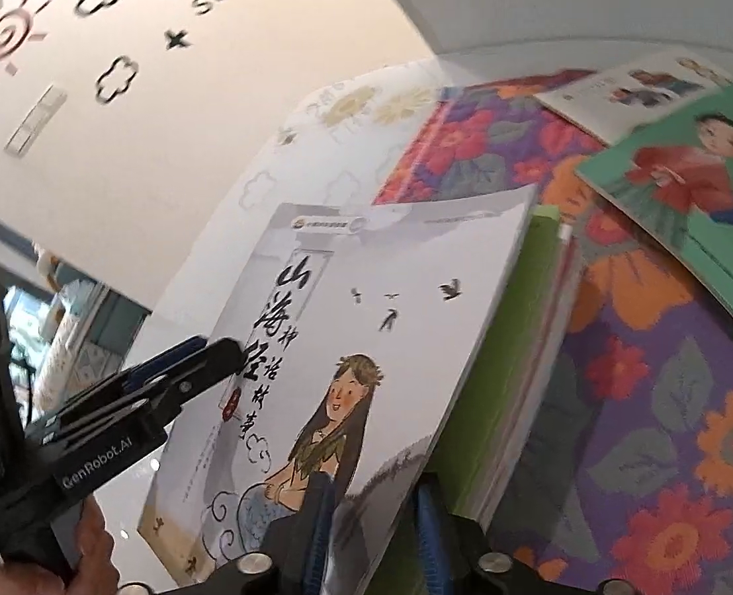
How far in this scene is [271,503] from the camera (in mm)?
145

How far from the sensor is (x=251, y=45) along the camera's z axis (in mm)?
1331

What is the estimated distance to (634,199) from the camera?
162 mm

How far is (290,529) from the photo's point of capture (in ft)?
0.28

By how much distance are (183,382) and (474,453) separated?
12.8 cm

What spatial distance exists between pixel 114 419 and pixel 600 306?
0.688ft

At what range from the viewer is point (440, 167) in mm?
282

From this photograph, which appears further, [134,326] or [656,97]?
[134,326]

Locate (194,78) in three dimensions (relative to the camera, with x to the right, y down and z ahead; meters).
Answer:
(-0.603, -0.827, 1.227)

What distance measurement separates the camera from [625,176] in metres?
0.17

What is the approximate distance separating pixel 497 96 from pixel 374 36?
5.960ft

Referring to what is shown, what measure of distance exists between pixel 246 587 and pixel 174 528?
0.15 m

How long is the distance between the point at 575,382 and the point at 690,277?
0.253 ft

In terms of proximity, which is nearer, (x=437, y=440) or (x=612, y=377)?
(x=437, y=440)

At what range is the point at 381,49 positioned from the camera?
1754 mm

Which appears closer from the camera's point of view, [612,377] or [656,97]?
[612,377]

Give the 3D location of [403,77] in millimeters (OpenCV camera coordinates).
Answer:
(44, -282, 458)

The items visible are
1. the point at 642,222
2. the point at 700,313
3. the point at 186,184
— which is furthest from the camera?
the point at 186,184

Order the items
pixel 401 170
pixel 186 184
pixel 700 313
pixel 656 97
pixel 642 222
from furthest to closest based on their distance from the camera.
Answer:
pixel 186 184, pixel 401 170, pixel 656 97, pixel 642 222, pixel 700 313

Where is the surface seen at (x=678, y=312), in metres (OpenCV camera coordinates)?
(0.134, -0.001, 0.138)

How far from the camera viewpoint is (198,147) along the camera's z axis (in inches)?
50.94

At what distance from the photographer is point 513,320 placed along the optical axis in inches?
5.37

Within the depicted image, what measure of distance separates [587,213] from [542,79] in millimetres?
175
